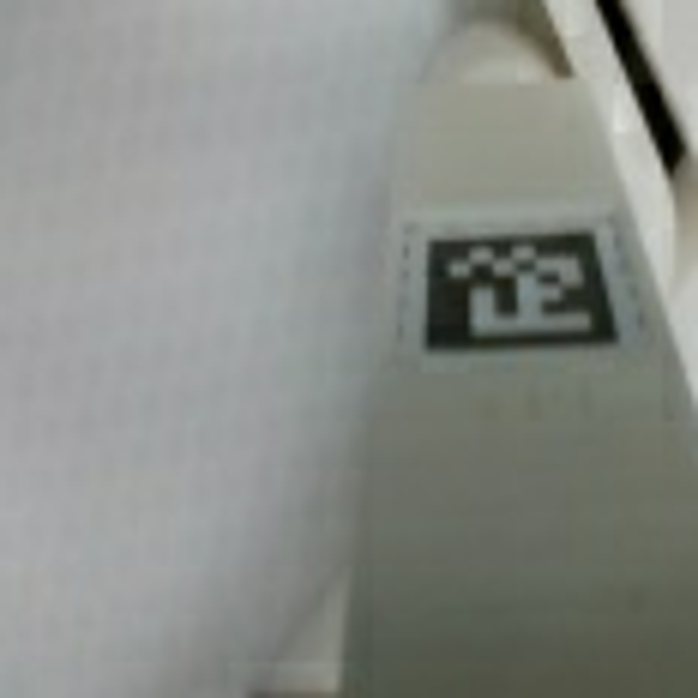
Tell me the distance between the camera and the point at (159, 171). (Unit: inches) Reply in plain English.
Approximately 7.5 in.
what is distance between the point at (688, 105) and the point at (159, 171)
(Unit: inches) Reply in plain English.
~3.9 in
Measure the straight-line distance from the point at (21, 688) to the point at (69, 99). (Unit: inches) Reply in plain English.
The distance is about 2.8 in.
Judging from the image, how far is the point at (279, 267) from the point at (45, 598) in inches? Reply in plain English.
Roughly 2.5 in.
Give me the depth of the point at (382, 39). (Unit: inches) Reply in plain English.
7.1 in, roughly.
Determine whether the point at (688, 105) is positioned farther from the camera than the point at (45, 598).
Nope.
